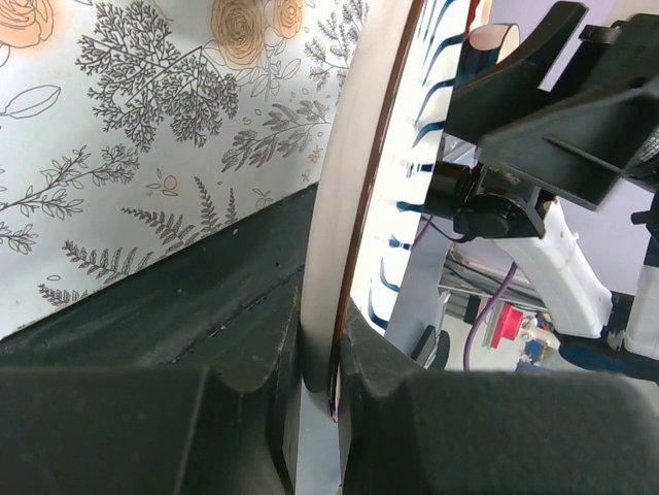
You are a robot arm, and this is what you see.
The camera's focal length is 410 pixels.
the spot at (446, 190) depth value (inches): 16.4
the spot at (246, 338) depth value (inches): 3.8
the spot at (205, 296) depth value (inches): 9.8
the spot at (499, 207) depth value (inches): 14.9
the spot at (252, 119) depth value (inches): 9.3
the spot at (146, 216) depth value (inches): 7.8
